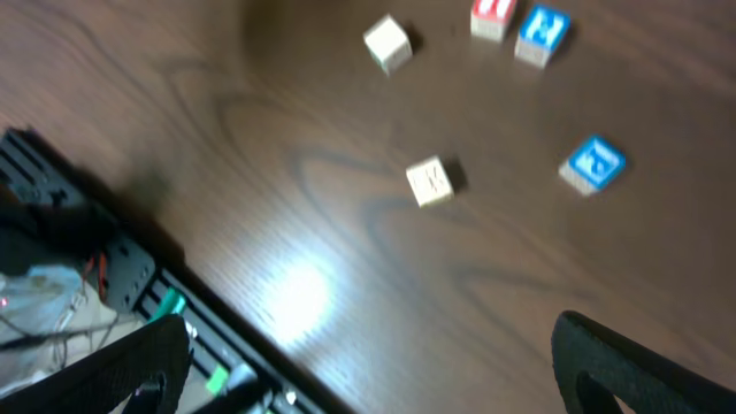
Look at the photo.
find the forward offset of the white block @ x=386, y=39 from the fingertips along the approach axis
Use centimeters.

28.9 centimeters.

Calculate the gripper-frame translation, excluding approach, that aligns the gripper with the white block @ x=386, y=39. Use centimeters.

That's 1.8 centimeters to the right and 6.8 centimeters up.

